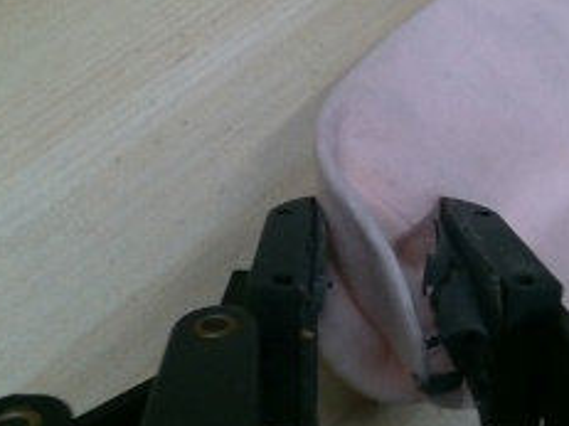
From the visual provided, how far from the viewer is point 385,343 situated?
3.65 inches

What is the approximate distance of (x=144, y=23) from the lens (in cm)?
13.6

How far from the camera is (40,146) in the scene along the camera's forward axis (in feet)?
0.413

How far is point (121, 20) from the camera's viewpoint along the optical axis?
13.6cm

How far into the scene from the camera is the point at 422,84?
108 mm

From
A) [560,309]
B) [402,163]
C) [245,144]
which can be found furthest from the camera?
[245,144]

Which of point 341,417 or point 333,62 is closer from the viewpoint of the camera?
point 341,417

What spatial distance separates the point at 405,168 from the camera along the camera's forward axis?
0.101m

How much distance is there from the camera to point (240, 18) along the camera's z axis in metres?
0.138

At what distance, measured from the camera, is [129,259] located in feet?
0.390

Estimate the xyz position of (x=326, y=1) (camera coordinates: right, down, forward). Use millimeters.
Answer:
(11, -56, 141)

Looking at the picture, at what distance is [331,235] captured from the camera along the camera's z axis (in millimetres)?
97

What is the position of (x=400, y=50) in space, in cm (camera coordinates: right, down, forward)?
(2.5, -3.5, 11.2)

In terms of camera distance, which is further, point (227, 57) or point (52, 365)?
point (227, 57)

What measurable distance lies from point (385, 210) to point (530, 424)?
43 mm

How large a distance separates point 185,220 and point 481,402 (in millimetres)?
74

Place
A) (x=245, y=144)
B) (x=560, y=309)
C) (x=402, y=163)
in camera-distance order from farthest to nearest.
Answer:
(x=245, y=144)
(x=402, y=163)
(x=560, y=309)

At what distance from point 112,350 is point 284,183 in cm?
5.2

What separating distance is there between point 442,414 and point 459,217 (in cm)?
4.8

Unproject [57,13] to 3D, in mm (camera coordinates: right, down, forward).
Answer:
(-55, -49, 136)

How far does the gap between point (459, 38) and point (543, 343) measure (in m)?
0.072

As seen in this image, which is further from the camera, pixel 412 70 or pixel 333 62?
pixel 333 62
